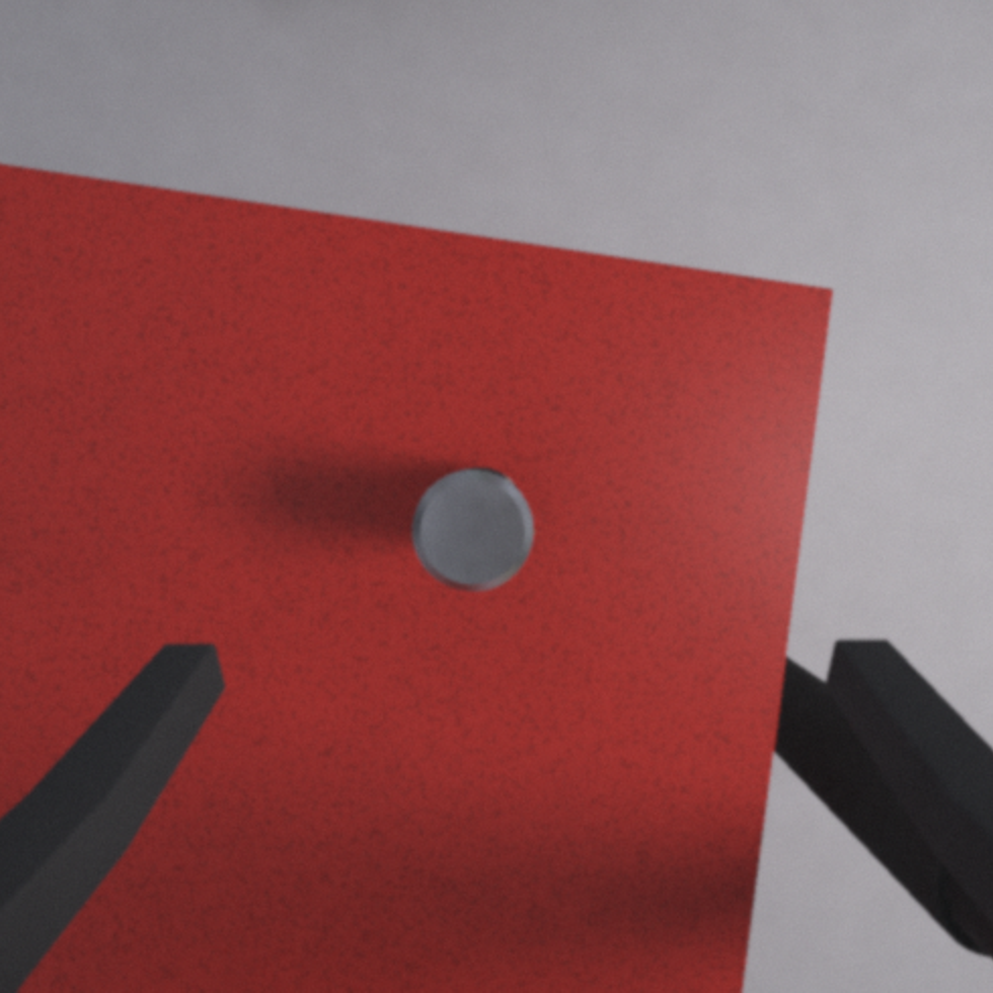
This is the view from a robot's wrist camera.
For alignment with pixel (x=78, y=242), how should the TCP move across and up or down in its own frame? Roughly is fine. Spell it out.
left two hundred eighty-seven millimetres; up forty-seven millimetres
How far must I push the gripper forward so the fingertips line up with the can at (x=473, y=529)? Roughly is fine. Spell it out.
one hundred forty-nine millimetres
Pixel (x=424, y=931) within 200 millimetres of the fingers' ends? (yes/no)
no
What is the distance between the camera and pixel (x=558, y=927)? Roughly is fine. Spell it out.
three hundred eighty-six millimetres
How far does the hand need to go straight ahead to be even with pixel (x=78, y=242)? Roughly is fine. Spell it out.
three hundred thirty-one millimetres
